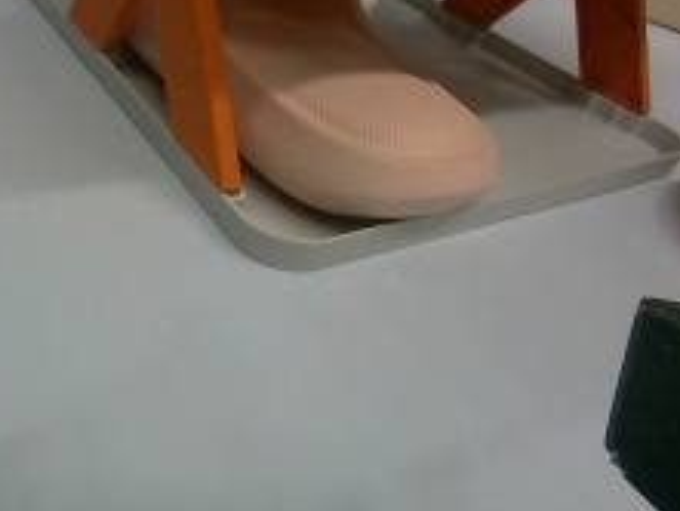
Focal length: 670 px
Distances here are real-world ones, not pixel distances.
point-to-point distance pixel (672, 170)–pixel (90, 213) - 26.6 centimeters
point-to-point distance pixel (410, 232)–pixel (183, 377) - 10.1 centimeters
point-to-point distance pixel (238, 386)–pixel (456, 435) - 5.8 centimeters
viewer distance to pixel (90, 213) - 20.9 centimeters
